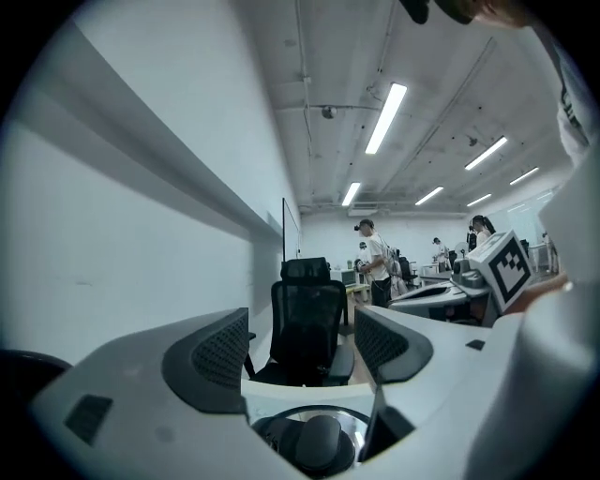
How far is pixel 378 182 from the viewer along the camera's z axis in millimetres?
3695

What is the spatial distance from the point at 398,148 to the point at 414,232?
3457mm

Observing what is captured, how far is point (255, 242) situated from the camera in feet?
4.313

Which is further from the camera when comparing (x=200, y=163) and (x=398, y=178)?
(x=398, y=178)

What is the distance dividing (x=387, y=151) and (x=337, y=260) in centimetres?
340.0

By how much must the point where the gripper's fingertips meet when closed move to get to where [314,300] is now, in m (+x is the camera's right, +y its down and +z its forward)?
(0.072, 0.328, 0.742)

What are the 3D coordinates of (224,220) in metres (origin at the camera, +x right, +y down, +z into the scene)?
(-0.487, -0.123, 0.823)

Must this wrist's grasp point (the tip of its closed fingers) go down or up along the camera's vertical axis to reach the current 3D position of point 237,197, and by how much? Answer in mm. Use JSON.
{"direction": "up", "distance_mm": 290}

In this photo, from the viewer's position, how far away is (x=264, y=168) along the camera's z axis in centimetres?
120.4

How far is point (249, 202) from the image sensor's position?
864mm

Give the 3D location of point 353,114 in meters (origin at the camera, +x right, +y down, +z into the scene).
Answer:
(0.828, -2.004, 1.742)

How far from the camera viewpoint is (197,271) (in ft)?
1.876

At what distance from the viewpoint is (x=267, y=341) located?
4.468ft

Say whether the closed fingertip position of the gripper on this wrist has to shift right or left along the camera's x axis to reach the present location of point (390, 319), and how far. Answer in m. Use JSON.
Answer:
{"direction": "right", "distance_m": 0.033}

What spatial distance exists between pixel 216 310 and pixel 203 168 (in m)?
0.710

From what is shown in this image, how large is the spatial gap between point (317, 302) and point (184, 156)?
978 mm

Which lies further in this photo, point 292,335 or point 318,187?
point 318,187

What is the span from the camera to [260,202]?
3.481 feet

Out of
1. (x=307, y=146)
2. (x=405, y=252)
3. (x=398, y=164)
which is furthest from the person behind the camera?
(x=405, y=252)

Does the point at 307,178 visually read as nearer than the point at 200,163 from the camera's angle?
No

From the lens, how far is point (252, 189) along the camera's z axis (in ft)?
3.025

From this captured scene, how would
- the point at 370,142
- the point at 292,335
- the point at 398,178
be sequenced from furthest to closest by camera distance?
the point at 398,178, the point at 370,142, the point at 292,335

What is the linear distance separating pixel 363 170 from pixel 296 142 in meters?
1.937

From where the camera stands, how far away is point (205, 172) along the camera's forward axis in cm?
47.9

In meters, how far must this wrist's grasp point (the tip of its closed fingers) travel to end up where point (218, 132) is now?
0.764

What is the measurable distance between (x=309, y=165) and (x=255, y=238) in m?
2.155

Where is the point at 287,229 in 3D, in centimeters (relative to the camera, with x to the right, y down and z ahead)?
(-13.7, -10.5, 132.5)
